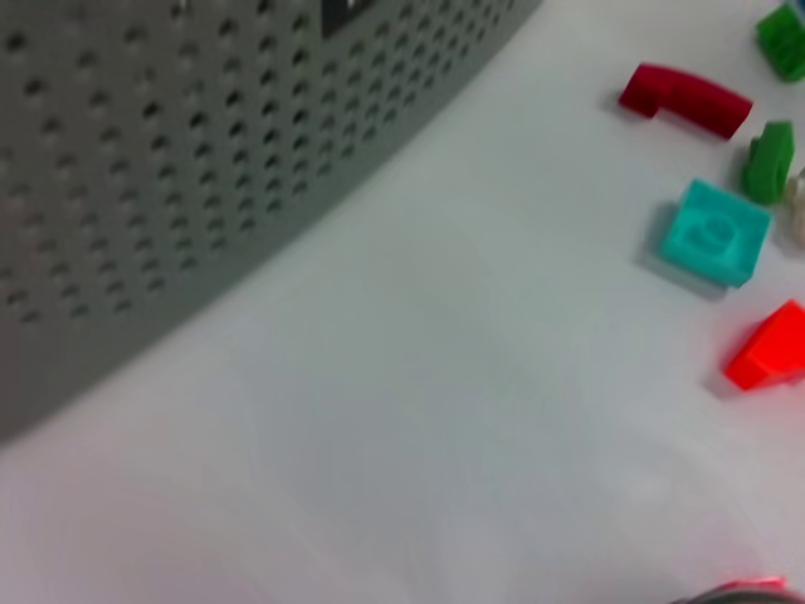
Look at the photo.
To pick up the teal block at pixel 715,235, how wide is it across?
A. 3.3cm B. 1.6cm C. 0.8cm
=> A. 3.3cm
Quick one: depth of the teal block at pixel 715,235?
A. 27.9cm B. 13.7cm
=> A. 27.9cm
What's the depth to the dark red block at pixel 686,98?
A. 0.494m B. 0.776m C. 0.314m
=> C. 0.314m
